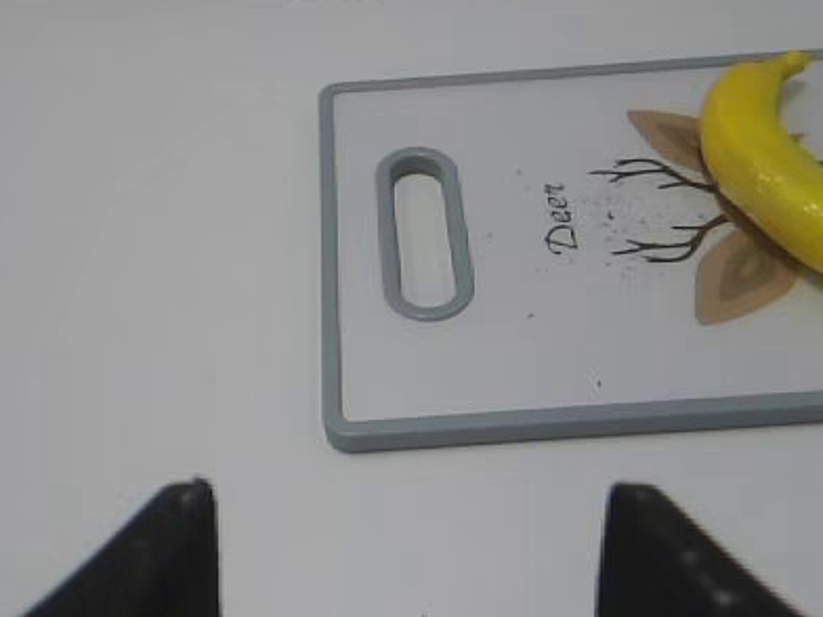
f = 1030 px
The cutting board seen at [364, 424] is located 29.2 centimeters from the end effector's fingertips.
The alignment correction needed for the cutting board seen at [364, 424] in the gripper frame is 1.5 centimeters left and 12.3 centimeters down.
